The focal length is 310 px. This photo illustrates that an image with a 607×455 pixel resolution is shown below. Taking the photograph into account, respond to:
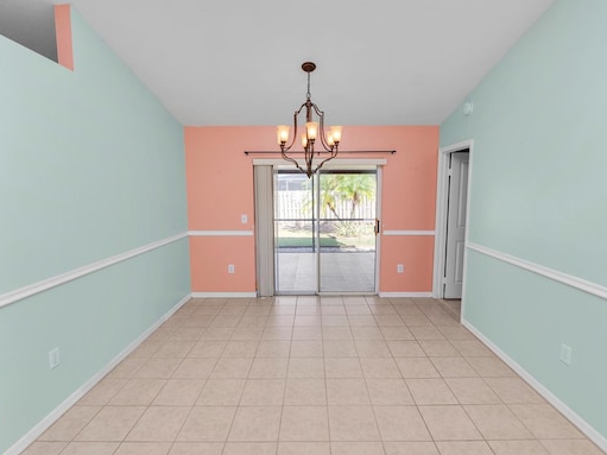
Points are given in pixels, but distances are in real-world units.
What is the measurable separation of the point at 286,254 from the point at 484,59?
5.98m

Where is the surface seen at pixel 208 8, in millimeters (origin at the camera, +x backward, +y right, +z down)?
(-2300, -706, -1630)

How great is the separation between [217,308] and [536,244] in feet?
11.5

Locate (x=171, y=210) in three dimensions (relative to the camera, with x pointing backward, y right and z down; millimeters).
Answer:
(-3829, -1616, -206)

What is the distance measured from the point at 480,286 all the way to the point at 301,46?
2900 millimetres

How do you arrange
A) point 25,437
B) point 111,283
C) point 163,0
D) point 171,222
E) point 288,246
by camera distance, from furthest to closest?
point 288,246 → point 171,222 → point 111,283 → point 163,0 → point 25,437

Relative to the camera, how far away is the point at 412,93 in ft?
11.1

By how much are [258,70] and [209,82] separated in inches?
22.4

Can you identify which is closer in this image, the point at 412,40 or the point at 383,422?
the point at 383,422

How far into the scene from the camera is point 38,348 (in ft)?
6.37

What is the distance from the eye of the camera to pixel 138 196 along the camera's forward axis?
3042 millimetres

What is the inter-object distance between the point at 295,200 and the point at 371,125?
2039 mm

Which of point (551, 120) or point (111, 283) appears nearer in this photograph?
point (551, 120)

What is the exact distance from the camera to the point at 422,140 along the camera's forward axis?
4.16 meters

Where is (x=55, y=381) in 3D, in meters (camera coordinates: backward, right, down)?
(-2.07, -1.62, 1.01)

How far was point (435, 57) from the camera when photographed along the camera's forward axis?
9.14 ft

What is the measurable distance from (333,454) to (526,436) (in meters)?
1.20

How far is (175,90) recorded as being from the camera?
132 inches

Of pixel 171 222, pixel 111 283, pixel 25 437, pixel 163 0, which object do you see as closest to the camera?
pixel 25 437

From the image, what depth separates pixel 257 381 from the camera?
2.46m

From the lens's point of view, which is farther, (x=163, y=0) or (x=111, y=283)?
(x=111, y=283)

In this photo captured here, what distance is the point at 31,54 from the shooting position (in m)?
1.88

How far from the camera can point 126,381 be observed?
2489 millimetres
